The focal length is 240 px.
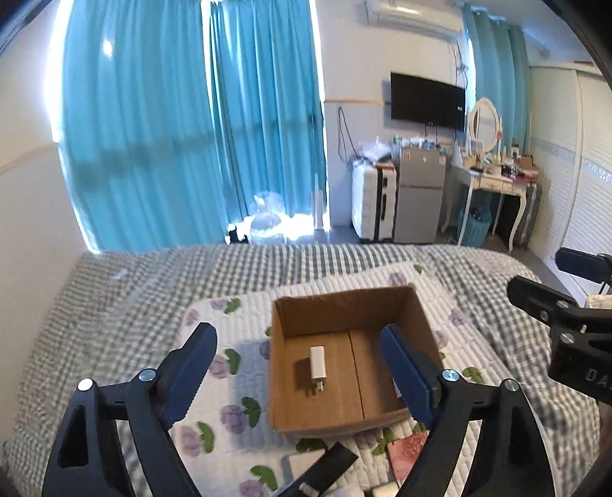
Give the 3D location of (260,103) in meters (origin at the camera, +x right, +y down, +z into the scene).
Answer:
(-0.382, -1.257, 1.793)

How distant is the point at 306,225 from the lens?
2.269 m

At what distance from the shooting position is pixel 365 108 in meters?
1.693

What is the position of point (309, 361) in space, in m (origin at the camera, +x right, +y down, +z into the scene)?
(0.007, 0.181, 0.360)

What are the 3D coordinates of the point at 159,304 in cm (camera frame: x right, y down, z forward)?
(-30.4, 11.3, 42.5)

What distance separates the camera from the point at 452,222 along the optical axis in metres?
1.993

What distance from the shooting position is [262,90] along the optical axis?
67.66 inches

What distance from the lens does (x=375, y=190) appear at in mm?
1642

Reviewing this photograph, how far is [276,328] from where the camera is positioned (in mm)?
315

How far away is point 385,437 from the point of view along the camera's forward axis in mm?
256

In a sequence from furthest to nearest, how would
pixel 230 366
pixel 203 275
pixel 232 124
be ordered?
pixel 232 124 → pixel 203 275 → pixel 230 366

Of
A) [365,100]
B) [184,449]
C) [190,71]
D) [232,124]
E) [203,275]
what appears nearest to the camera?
[184,449]

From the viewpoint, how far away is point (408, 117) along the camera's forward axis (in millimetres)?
1638

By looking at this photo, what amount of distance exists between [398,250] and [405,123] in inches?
65.48

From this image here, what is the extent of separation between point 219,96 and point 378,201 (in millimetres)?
1583

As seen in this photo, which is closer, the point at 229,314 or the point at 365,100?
the point at 229,314

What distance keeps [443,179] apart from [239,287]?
1728 millimetres

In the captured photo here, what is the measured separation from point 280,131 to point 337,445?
2090 millimetres

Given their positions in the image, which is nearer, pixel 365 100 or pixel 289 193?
pixel 365 100

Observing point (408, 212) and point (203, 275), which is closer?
point (203, 275)

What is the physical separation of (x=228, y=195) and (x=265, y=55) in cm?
134.8

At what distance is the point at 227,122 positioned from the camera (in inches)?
71.94

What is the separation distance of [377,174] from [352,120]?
1.886 ft
